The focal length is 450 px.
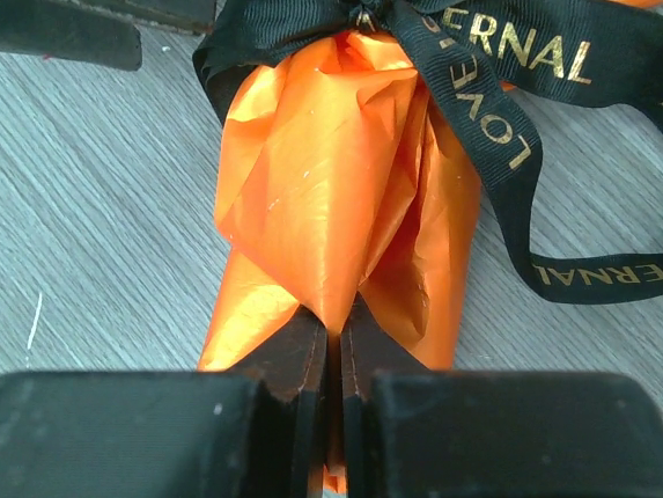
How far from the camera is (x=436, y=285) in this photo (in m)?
0.14

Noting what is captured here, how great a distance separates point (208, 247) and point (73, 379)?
148 mm

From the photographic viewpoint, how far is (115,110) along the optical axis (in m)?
0.19

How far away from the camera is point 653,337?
0.512 ft

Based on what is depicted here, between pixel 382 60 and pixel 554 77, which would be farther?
pixel 554 77

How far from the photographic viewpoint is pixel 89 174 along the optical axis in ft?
0.61

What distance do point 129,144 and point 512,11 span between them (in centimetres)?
14.8

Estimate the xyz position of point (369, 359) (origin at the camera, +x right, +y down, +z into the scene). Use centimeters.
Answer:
(0.7, 2.1, 8.8)

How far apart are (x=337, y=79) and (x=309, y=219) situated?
0.03 meters

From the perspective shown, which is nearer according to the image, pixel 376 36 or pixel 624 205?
pixel 376 36

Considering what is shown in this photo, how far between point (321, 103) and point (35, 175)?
0.483 feet

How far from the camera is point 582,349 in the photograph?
15.9 centimetres

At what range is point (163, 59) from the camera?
0.18m

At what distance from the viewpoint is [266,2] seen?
0.12 metres

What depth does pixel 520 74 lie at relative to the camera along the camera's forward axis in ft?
0.47

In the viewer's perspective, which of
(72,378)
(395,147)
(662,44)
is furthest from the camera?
(662,44)

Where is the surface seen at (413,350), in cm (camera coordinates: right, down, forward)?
(2.5, 3.1, 14.0)
